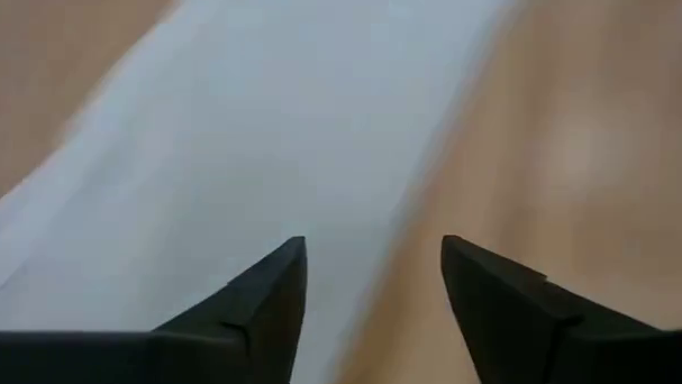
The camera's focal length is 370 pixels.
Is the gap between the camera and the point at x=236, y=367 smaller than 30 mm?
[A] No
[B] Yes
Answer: [A] No
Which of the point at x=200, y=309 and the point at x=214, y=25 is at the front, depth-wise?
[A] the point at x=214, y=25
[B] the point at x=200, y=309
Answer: [B] the point at x=200, y=309
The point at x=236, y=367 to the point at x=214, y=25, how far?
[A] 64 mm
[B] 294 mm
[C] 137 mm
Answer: [C] 137 mm
